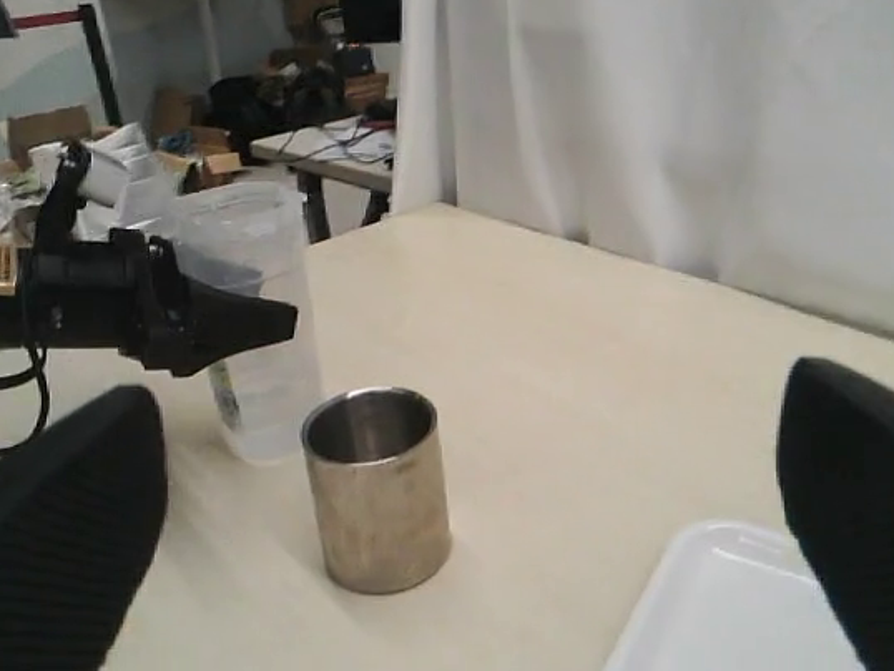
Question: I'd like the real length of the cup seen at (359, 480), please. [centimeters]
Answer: 10.5 centimeters

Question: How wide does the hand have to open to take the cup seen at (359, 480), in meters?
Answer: 0.067 meters

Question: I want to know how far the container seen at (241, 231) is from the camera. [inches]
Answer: 18.8 inches

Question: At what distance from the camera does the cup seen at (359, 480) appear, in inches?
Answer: 15.8 inches

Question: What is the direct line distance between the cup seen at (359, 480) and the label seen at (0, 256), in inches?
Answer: 8.4 inches

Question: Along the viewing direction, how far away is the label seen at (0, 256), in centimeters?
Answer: 41.7 centimeters

